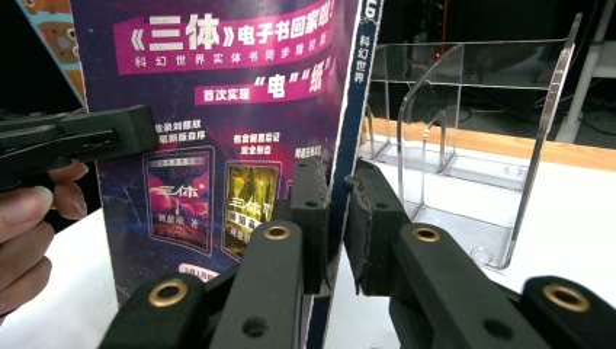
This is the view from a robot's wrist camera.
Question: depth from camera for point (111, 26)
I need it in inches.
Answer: 6.2 inches.

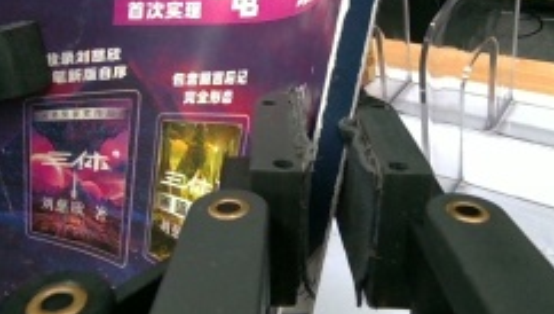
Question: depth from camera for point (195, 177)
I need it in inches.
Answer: 7.0 inches.

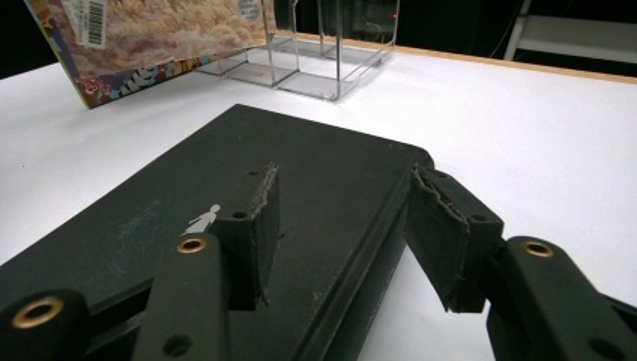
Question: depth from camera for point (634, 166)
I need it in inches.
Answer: 8.9 inches.

